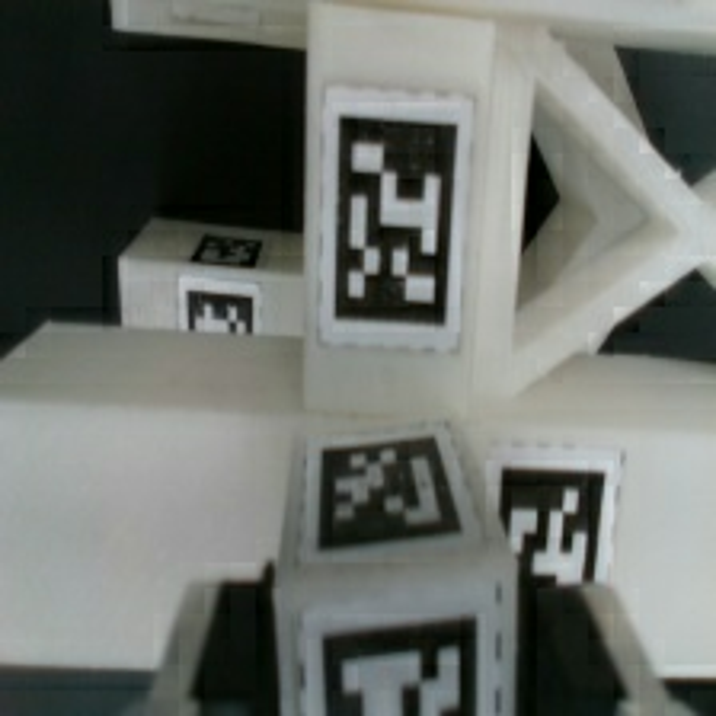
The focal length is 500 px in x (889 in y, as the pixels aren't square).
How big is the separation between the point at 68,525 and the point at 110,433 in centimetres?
1.3

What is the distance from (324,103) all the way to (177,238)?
0.326 ft

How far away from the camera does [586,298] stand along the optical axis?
0.098 metres

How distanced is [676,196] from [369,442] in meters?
0.064

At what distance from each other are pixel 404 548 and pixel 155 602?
0.053 metres

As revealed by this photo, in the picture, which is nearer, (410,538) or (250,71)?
(410,538)

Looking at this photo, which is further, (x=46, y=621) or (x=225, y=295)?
(x=225, y=295)

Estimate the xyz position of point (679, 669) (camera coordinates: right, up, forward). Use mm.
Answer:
(63, -36, 101)

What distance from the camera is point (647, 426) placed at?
9.4 centimetres

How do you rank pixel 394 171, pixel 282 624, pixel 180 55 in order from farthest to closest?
1. pixel 180 55
2. pixel 394 171
3. pixel 282 624

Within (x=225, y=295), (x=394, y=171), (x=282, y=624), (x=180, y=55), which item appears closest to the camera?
(x=282, y=624)

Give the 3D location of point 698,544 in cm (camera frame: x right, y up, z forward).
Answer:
(6.4, -2.1, 9.7)

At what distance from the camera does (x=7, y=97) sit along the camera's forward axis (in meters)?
0.175

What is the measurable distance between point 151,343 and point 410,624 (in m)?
0.069

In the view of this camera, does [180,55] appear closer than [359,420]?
No

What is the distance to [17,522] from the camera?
89mm

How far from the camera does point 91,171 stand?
180mm

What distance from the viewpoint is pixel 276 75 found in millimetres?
176

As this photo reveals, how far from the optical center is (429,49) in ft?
0.268

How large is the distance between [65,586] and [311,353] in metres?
0.051

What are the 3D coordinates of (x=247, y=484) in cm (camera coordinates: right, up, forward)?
(-2.1, -1.3, 9.0)

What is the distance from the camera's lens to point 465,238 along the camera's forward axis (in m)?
0.087

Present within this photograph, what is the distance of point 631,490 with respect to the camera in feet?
0.311
